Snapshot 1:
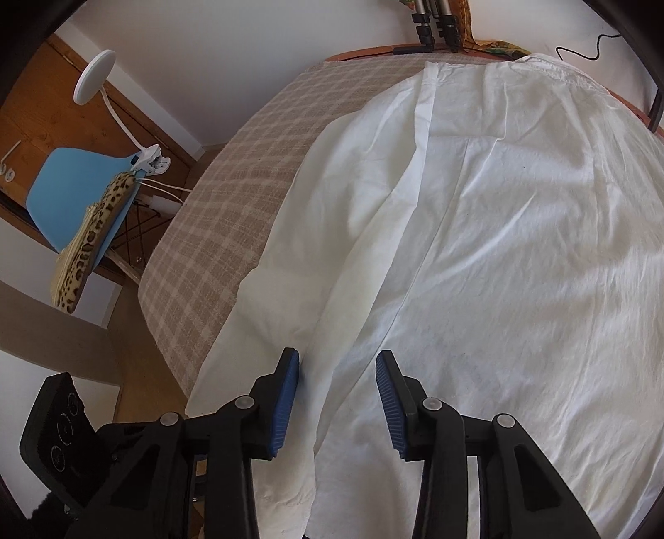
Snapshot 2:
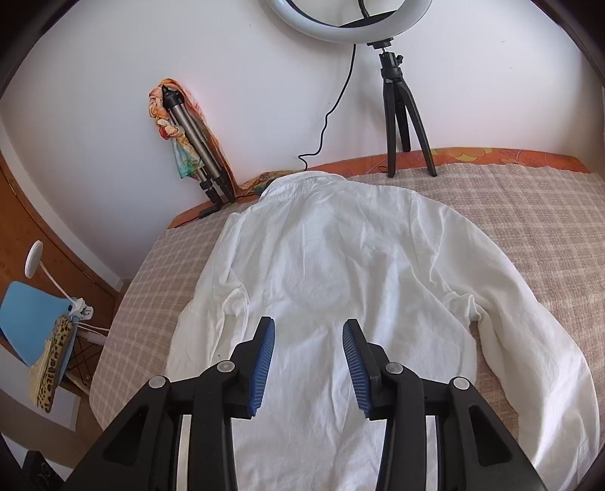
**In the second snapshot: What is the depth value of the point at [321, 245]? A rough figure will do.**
Approximately 30 cm.

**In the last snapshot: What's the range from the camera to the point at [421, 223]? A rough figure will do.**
I'd say 25 cm.

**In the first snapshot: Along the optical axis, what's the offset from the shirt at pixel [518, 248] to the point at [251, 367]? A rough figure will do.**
The point at [251, 367] sits 5 cm further back.

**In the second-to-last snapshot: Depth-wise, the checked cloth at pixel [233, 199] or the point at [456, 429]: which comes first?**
The point at [456, 429] is closer to the camera.

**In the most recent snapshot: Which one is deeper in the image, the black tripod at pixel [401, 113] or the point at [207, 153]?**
I'd go with the point at [207, 153].

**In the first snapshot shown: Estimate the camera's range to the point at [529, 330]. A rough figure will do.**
It's roughly 10 cm from the lens.

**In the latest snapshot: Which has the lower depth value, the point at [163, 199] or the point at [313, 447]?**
Pretty sure it's the point at [313, 447].

